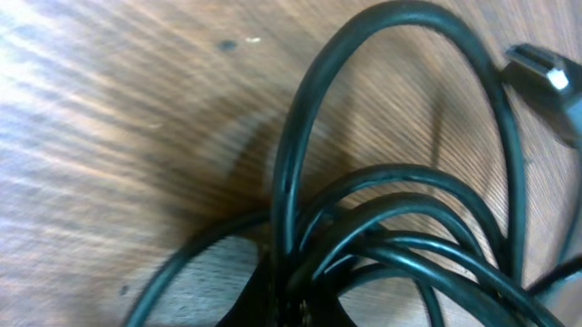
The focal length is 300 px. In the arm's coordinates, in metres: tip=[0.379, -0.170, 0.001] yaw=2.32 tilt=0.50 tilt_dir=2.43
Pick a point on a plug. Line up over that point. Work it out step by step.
Plug: pixel (540, 73)
Spot straight below the gripper: (269, 243)
Offset right in the picture ~ 0.087 m
Offset up in the picture ~ 0.060 m
Picture right, in the arm's axes = (cos(yaw), sin(yaw)) = (cos(2.32), sin(2.32)) = (-0.681, 0.732)
Picture up, in the arm's axes = (-sin(yaw), cos(yaw)) = (-0.732, -0.681)
Move = offset right * picture right + offset up * picture up = 0.087 * (-0.681, 0.732) + 0.060 * (-0.732, -0.681) = (-0.103, 0.023) m
New position = tip + move = (0.379, -0.170) + (-0.103, 0.023) = (0.276, -0.147) m
Distance to move = sqrt((-0.103)**2 + 0.023**2) = 0.106 m
Lined up already (within 0.02 m)? 0.106 >= 0.02, so no
